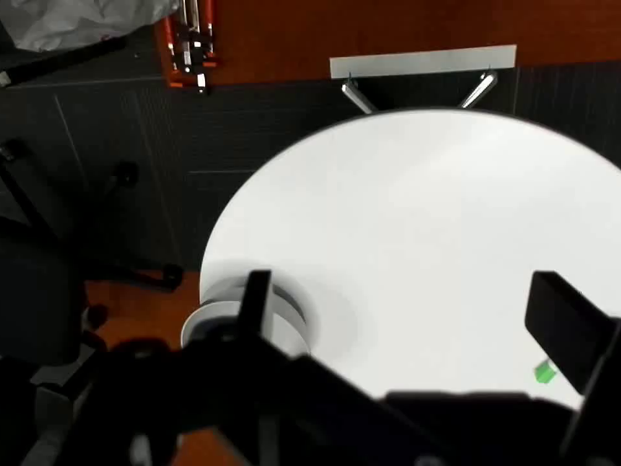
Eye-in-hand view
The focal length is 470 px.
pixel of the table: x=442, y=194
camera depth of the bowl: 0.57 m
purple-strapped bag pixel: not in frame
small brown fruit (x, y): not found
